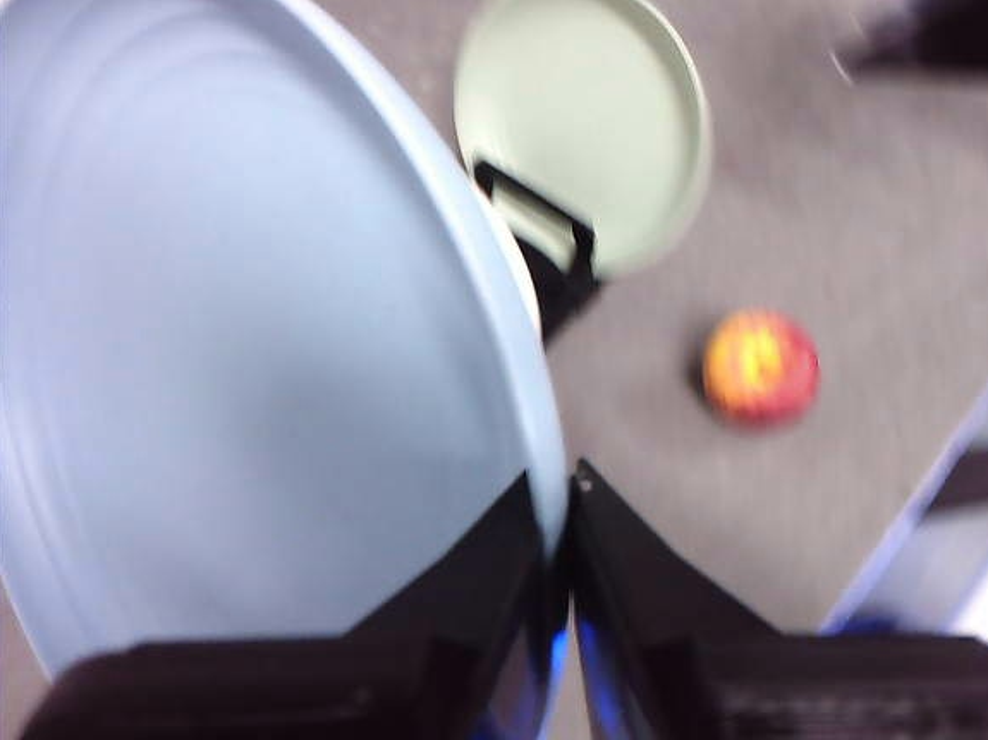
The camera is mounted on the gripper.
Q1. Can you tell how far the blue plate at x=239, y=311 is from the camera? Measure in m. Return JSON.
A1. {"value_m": 0.169}

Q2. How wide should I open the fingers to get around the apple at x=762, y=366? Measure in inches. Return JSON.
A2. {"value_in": 2.8}

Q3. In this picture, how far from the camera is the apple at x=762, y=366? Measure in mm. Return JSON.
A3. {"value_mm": 478}

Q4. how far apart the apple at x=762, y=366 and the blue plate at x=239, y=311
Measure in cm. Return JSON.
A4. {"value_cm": 36.6}

